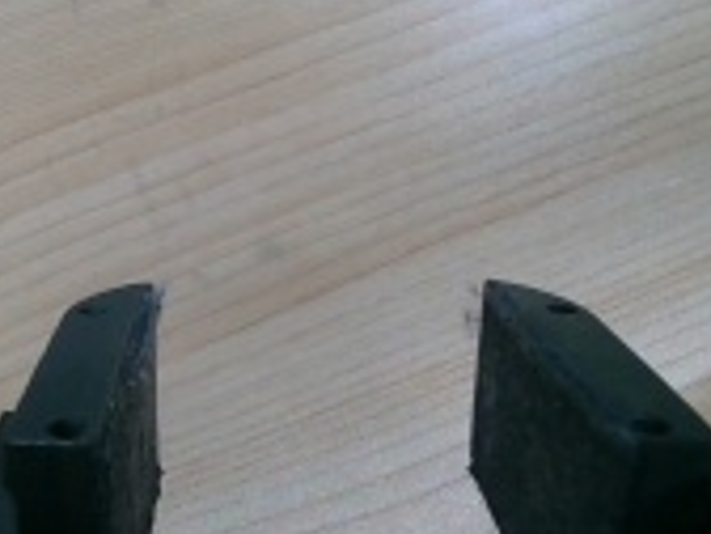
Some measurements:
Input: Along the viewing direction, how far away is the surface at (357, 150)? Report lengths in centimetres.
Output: ~21.4 centimetres
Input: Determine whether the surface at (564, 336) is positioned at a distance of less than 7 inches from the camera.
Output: yes
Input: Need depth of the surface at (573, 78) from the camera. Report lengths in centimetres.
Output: ~22.5 centimetres
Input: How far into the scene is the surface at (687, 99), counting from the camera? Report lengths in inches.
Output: ~8.6 inches
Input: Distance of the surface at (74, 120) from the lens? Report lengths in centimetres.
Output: ~22.3 centimetres
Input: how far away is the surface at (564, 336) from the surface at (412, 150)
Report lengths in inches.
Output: ~4.9 inches
